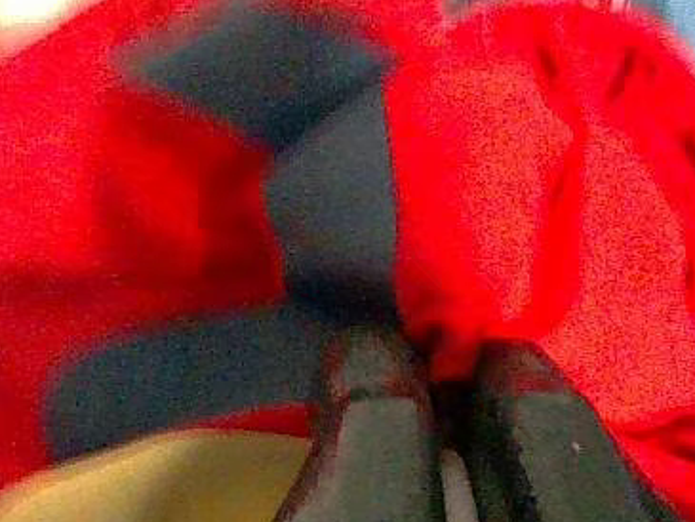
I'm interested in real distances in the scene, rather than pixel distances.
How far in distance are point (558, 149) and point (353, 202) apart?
34mm

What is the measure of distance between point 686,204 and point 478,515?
8.0 cm

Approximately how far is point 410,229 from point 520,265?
0.015 metres

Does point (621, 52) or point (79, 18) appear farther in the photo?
point (79, 18)

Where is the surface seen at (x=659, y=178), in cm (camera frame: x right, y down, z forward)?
(5.1, -1.4, 12.6)

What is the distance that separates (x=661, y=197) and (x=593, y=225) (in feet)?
0.065

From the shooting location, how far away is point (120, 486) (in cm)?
10.5

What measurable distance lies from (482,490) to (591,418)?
1.2 cm

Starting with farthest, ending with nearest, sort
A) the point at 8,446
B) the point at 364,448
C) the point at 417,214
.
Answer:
1. the point at 8,446
2. the point at 417,214
3. the point at 364,448

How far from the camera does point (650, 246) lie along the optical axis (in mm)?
116

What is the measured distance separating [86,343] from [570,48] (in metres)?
0.097

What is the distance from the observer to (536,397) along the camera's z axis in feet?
0.235

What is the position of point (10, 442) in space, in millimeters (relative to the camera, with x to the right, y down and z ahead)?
(-56, 30, 128)

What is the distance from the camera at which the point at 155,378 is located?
124mm

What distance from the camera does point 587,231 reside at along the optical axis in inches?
4.31

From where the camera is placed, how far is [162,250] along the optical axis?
0.136 metres

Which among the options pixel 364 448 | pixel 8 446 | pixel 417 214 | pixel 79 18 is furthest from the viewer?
pixel 79 18

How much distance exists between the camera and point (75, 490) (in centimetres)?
10.6

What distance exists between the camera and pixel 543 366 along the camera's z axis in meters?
0.077

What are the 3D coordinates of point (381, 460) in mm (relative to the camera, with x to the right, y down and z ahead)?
(3, 17, 64)

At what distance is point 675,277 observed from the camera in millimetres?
116

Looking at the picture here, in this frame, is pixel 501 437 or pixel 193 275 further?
pixel 193 275

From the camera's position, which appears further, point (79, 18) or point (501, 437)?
point (79, 18)
